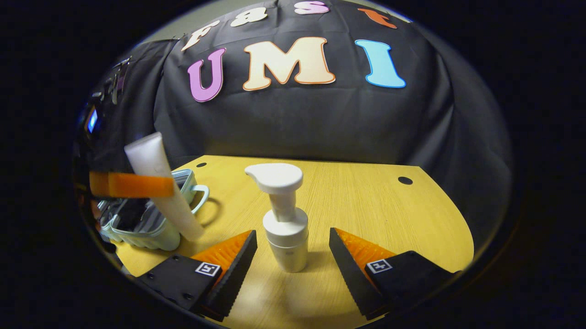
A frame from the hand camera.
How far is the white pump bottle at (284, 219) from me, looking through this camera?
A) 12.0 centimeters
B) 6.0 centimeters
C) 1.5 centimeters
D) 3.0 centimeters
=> A) 12.0 centimeters
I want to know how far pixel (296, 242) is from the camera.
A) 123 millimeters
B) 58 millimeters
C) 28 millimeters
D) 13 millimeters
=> A) 123 millimeters
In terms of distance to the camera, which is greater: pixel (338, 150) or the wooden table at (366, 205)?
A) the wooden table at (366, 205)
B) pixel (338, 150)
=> B) pixel (338, 150)
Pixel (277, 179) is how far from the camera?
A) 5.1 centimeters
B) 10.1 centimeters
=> B) 10.1 centimeters
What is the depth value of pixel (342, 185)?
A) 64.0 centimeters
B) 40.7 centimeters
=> B) 40.7 centimeters
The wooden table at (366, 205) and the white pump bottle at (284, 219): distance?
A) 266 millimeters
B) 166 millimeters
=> A) 266 millimeters
